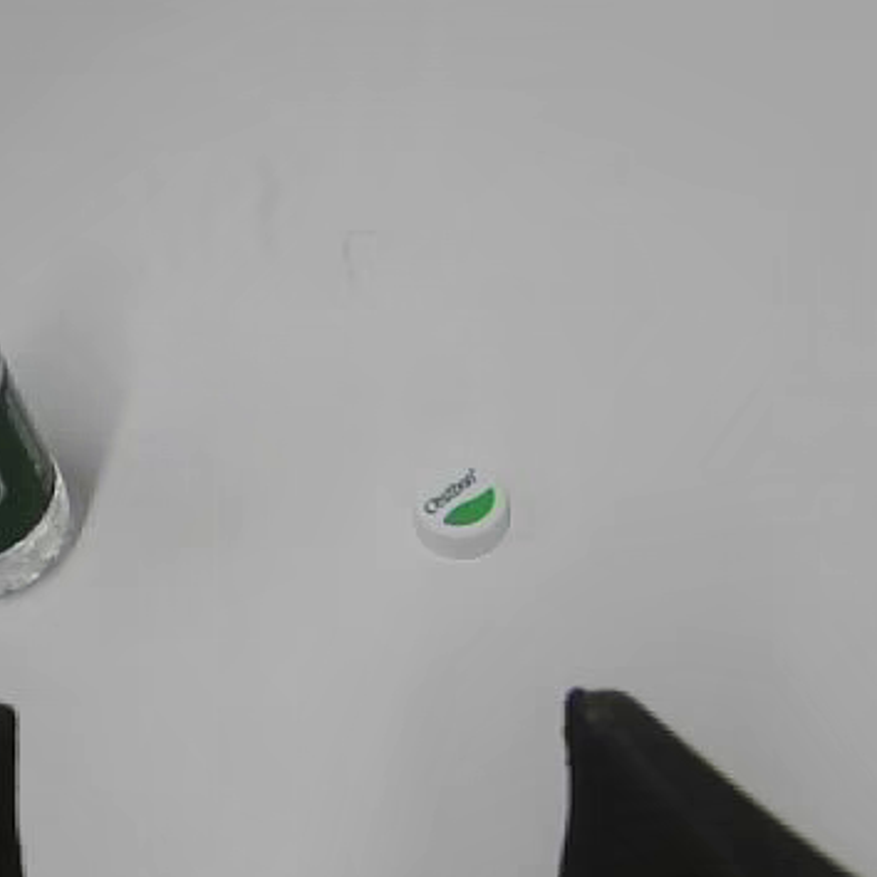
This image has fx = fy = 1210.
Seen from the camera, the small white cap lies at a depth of 389 millimeters.
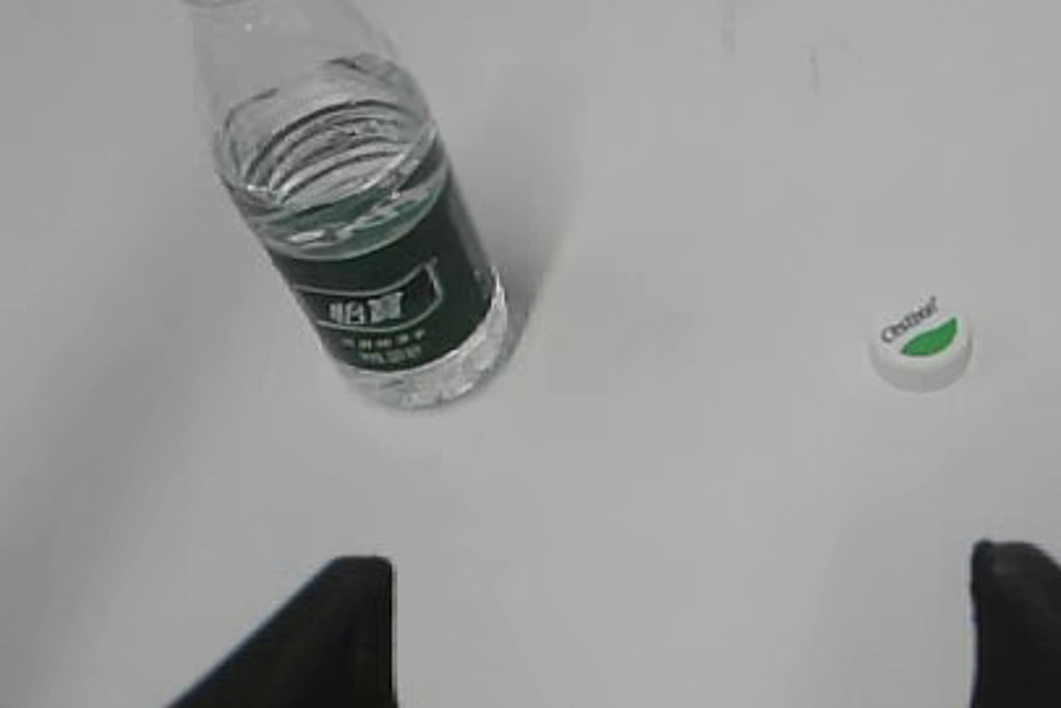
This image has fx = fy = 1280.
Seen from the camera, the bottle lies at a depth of 329 millimeters.
